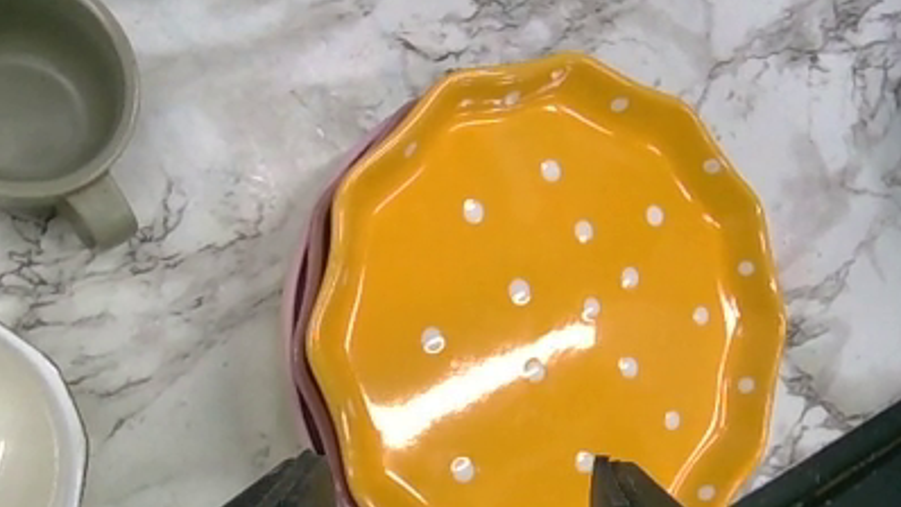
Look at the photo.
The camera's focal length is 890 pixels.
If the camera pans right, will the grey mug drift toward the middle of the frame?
No.
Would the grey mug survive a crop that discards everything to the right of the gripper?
Yes.
